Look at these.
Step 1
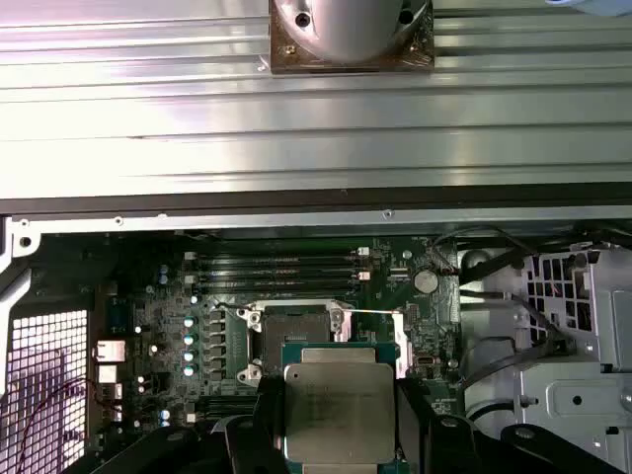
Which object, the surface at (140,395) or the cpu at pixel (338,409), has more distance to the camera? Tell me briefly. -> The surface at (140,395) is the farther one.
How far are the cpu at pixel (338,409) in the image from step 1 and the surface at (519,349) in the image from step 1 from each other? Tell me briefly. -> I'd say 25.7 centimetres.
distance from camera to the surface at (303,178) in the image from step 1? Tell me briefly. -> About 37.1 centimetres.
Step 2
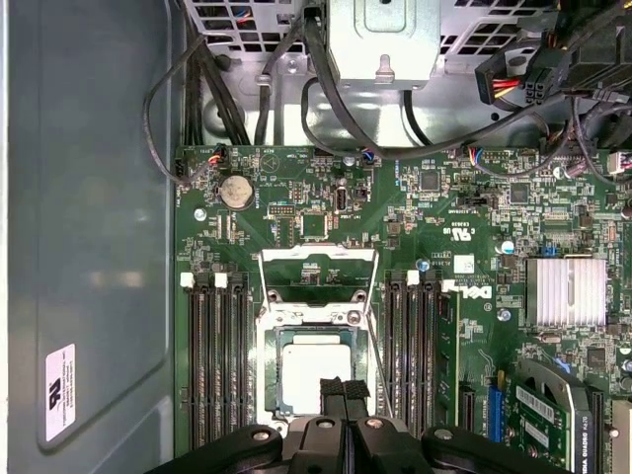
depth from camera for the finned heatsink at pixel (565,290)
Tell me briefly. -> It's about 24.2 centimetres away.
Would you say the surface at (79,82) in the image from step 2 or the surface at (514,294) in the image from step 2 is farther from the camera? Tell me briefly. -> the surface at (514,294) in the image from step 2
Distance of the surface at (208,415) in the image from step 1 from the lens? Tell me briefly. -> Depth: 32.9 centimetres.
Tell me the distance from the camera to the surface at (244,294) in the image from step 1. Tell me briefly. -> Roughly 34.2 centimetres.
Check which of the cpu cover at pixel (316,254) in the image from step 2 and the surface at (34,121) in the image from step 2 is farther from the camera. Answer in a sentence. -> My answer is the cpu cover at pixel (316,254) in the image from step 2.
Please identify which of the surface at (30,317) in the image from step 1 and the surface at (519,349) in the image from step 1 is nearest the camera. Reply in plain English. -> Should be the surface at (30,317) in the image from step 1.
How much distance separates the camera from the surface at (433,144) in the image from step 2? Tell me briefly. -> Somewhere near 24.3 centimetres.
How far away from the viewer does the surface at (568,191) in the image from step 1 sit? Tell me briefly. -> Close to 19.5 centimetres.
